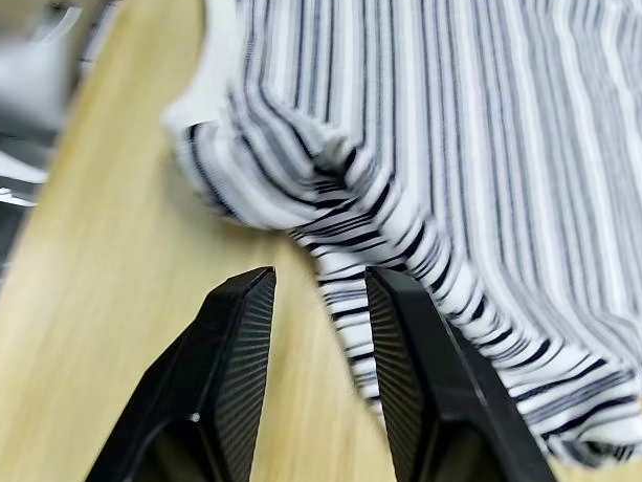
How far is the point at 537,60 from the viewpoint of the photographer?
8.39 inches

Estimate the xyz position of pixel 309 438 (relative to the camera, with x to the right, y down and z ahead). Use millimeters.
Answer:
(-5, 85, 134)

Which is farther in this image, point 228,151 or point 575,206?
point 575,206

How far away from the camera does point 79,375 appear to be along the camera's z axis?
0.129 meters

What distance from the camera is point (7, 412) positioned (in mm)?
121

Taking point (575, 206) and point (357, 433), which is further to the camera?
point (575, 206)

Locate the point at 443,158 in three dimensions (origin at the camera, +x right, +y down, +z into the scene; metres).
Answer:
(0.069, -0.046, 0.179)

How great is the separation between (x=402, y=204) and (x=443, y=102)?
0.086 meters

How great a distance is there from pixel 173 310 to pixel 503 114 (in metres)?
0.212

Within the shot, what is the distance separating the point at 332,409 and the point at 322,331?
0.034 meters

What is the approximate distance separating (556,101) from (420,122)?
100 millimetres

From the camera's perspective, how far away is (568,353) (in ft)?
0.483

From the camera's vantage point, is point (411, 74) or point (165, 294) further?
point (411, 74)

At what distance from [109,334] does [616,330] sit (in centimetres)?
24.3

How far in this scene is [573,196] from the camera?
0.185 metres

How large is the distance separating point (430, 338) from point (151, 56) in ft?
0.652

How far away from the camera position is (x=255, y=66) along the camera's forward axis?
179 millimetres

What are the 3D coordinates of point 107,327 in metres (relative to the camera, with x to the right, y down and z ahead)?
(-0.091, 0.037, 0.135)

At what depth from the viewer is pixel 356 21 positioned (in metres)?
0.197

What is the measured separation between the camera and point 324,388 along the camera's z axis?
0.139 metres

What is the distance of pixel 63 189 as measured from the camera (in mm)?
151
